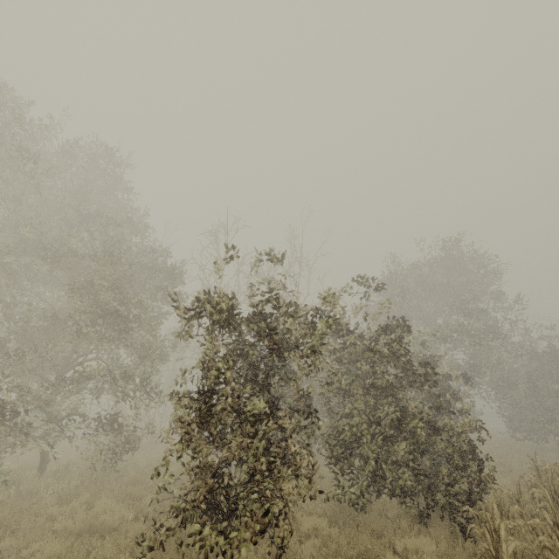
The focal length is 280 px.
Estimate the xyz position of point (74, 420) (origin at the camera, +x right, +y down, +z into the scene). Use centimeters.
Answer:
(-748, 515, 1021)

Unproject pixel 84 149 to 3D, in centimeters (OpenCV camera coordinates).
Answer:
(-1031, -685, 1477)

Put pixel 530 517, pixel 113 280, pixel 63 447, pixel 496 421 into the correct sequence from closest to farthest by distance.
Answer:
1. pixel 530 517
2. pixel 113 280
3. pixel 63 447
4. pixel 496 421

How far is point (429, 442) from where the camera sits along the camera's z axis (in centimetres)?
734

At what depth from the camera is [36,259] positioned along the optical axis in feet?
37.1

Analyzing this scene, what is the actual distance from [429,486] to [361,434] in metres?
1.89

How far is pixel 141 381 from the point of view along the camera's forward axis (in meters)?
10.7

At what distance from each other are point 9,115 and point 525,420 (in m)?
31.3

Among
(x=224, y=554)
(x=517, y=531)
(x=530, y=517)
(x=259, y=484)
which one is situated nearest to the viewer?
(x=224, y=554)

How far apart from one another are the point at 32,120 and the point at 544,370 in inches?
1209

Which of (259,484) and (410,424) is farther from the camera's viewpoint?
(410,424)

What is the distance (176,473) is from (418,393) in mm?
9912

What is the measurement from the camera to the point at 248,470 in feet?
16.4

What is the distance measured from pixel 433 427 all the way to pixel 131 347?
39.4ft

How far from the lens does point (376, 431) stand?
7.20 meters

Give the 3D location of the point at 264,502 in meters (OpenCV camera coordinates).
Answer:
(-0.24, 3.54, 4.43)

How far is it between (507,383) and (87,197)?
2643 cm

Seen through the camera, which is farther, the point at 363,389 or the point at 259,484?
the point at 363,389

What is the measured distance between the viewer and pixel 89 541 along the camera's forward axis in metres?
6.33

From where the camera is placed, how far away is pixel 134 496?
876cm

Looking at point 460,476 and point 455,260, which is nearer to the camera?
point 460,476

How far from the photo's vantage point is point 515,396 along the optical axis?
58.4 ft

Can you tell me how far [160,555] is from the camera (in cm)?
553
